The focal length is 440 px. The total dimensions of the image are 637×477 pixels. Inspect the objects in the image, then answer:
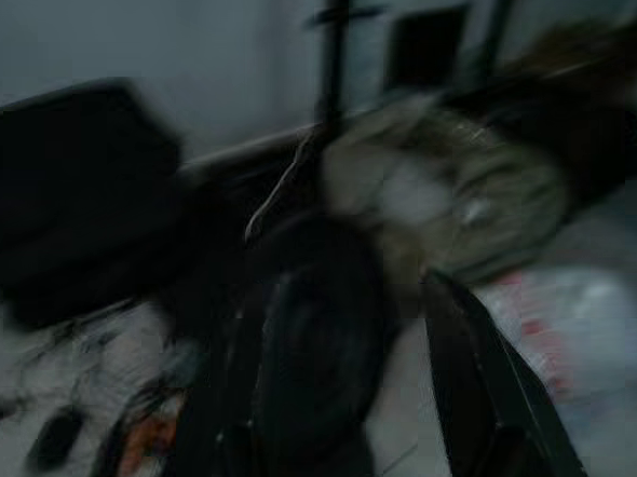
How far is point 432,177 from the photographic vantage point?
87.0cm

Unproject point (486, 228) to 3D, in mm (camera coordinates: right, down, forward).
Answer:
(299, -19, 785)

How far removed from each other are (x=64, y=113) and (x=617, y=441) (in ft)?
4.191

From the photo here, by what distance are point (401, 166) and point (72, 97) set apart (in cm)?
69.5

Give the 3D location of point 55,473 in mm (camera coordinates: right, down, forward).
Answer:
(-474, 423, 802)

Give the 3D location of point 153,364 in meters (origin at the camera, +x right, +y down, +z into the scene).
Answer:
(-0.355, 0.271, 0.956)

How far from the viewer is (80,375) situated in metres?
0.946

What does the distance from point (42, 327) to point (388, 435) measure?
2.595 feet

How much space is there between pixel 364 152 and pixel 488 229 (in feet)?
0.910

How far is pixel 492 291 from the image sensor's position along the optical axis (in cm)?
85.4

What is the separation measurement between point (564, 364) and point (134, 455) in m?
0.777

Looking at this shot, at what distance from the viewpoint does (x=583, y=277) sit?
2.804ft

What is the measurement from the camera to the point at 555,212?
86.9 centimetres

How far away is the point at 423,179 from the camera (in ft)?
2.821

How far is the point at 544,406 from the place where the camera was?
2.85 inches

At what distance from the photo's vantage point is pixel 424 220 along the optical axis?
807 mm

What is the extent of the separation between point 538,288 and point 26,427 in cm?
102.7

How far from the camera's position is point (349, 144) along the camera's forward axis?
35.36 inches
